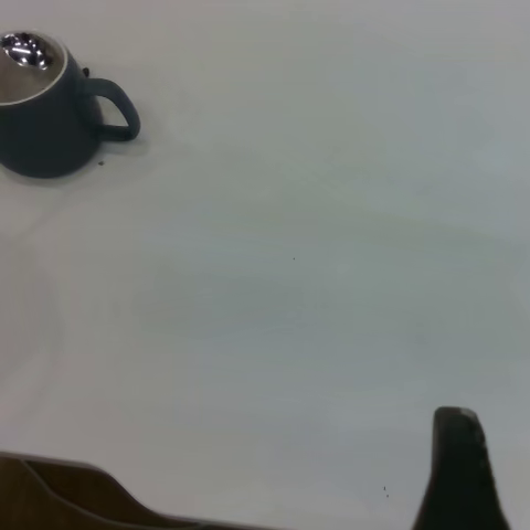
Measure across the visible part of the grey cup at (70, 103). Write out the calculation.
True span ≈ 9.9 cm
Edges: (70, 52), (70, 173)
Apparent span = 173 - 52 = 121 px
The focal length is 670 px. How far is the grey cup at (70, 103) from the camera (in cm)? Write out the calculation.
Depth = focal length * true span / apparent span = 670 * 9.9 / 121 = 54.8 cm
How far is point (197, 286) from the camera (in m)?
0.518
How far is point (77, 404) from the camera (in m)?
0.472
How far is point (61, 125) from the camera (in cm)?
52.0
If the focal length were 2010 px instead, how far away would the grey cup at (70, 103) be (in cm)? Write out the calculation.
Depth = focal length * true span / apparent span = 2010 * 9.9 / 121 = 164.5 cm
